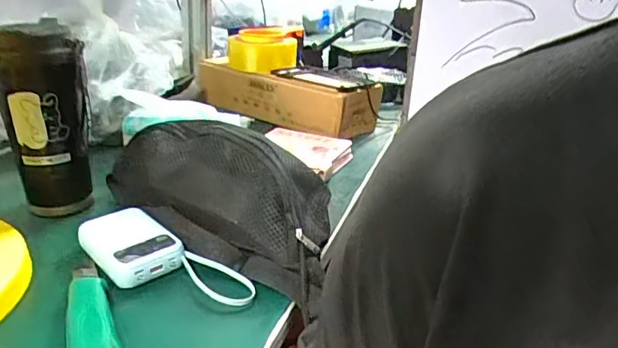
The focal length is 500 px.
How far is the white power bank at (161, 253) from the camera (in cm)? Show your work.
Opposite edges: (100, 216), (240, 306)
True size ≈ 14.8 cm
Size in the image = √((240 - 100)² + (306 - 216)²) = 166 px
Depth = focal length × true size / size in the image = 500 × 14.8 / 166 = 44.6 cm
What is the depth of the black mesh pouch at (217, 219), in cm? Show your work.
Opposite edges: (118, 155), (323, 279)
True size ≈ 23.9 cm
Size in the image = √((323 - 118)² + (279 - 155)²) = 240 px
Depth = focal length × true size / size in the image = 500 × 23.9 / 240 = 49.8 cm
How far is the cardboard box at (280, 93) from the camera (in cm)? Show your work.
Opposite edges: (199, 78), (378, 109)
True size ≈ 30.4 cm
Size in the image = √((378 - 199)² + (109 - 78)²) = 182 px
Depth = focal length × true size / size in the image = 500 × 30.4 / 182 = 83.5 cm
